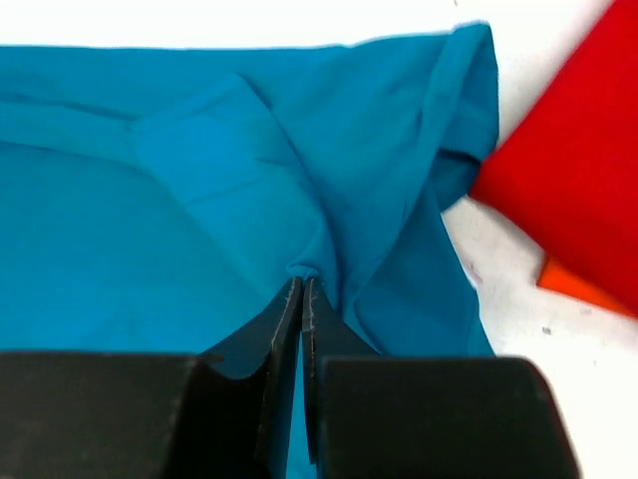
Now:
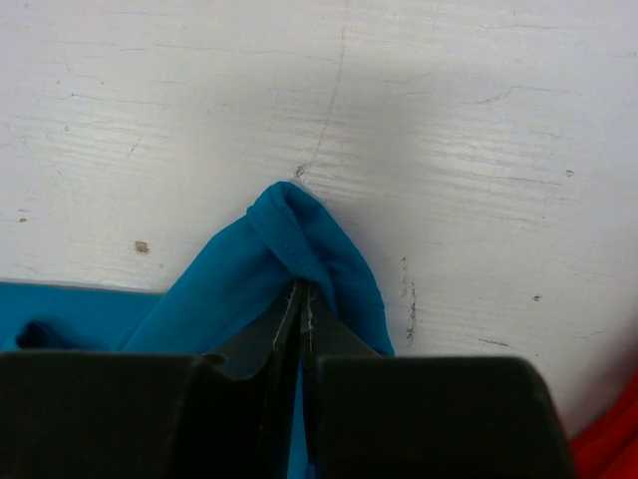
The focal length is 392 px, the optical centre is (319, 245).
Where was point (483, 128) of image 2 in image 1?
out of view
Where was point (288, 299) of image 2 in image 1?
on the gripper
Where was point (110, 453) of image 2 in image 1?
on the gripper
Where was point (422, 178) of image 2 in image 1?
out of view
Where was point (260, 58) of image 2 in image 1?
out of view
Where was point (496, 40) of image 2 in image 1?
out of view
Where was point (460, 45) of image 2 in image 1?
out of view
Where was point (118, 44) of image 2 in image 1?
out of view
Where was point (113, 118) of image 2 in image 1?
out of view
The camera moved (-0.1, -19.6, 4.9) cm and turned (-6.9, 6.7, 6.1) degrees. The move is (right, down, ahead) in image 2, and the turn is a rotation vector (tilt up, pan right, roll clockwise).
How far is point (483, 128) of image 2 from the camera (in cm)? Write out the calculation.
In image 1: out of view, so can't triangulate
Depth by eye ≈ 13.2 cm
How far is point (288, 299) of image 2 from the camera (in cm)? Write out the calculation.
In image 1: it moves with the camera, so can't triangulate
Depth by eye ≈ 11.7 cm
